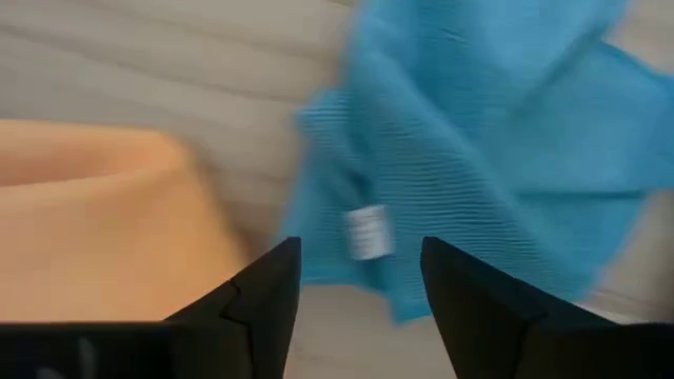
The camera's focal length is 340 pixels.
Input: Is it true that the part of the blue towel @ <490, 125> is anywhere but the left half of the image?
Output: Yes
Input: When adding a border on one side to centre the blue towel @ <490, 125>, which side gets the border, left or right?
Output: Right
